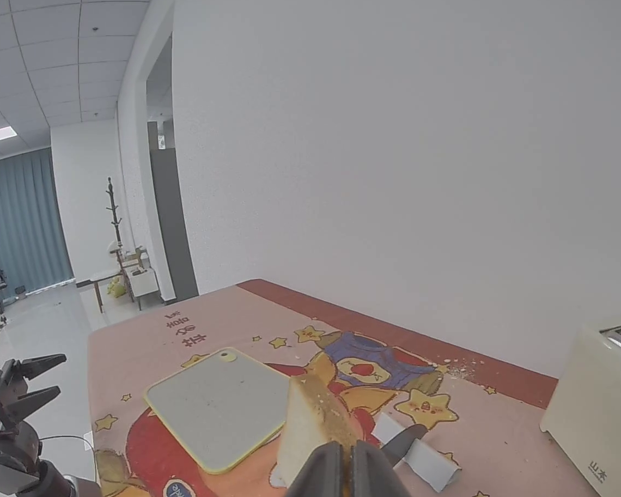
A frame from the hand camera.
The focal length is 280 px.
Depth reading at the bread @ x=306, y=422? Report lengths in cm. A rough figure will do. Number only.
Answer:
10
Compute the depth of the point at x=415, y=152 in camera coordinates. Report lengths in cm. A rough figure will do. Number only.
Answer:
50
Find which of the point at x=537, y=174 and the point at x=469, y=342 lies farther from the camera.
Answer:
point at x=469, y=342
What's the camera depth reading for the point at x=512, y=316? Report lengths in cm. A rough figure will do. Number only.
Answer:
39
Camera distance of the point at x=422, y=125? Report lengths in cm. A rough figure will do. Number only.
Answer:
47
